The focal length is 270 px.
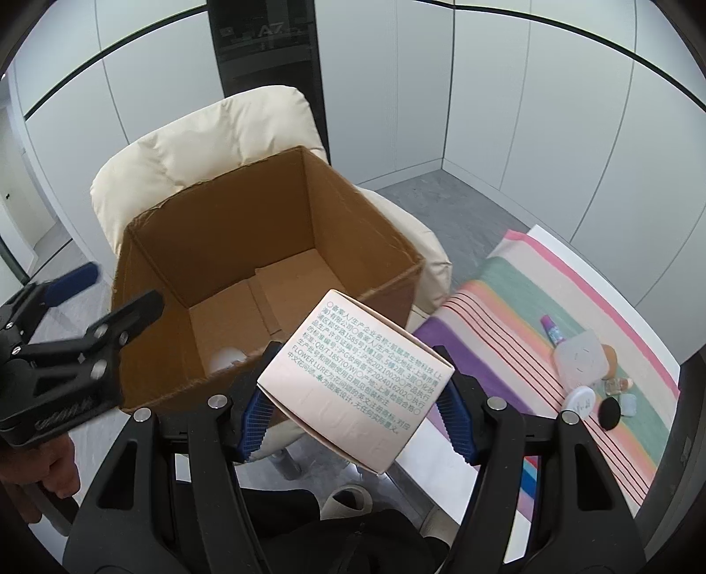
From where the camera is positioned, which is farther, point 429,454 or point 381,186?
point 381,186

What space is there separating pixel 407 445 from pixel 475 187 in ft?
4.77

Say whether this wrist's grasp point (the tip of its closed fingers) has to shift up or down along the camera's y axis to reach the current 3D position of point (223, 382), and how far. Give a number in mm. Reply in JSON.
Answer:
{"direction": "down", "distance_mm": 40}

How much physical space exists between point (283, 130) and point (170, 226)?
0.30m

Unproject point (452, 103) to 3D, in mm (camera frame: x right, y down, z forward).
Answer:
(535, -953, 1192)

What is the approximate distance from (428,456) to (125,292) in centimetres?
40.3

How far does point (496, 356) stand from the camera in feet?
1.09

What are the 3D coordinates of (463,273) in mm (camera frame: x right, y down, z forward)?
(435, -15, 1020)

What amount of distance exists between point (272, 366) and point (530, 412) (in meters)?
0.36

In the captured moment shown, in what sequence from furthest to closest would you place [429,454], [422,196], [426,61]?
[422,196] > [426,61] > [429,454]

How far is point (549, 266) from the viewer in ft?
1.41

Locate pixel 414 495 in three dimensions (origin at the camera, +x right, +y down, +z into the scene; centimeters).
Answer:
(16.2, 58.2, 54.0)

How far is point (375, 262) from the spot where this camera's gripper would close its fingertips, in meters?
0.20

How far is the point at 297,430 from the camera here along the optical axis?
13.53 inches

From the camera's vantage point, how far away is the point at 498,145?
110.0 cm

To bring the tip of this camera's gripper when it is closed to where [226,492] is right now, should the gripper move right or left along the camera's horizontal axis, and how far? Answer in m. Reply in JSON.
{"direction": "left", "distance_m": 0.030}

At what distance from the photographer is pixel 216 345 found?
398 mm

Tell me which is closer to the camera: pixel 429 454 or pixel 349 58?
pixel 429 454

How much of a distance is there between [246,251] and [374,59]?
998 mm

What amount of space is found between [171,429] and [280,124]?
56.3cm

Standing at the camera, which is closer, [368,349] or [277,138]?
[368,349]

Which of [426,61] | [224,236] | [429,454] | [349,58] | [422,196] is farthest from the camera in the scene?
[422,196]

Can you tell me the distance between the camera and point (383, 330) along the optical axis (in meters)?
0.09

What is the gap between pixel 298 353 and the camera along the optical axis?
3.24 inches

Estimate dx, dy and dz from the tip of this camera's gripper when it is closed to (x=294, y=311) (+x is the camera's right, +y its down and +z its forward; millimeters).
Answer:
(-98, 19, 307)

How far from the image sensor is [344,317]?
87 millimetres

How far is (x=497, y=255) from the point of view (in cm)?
46.1
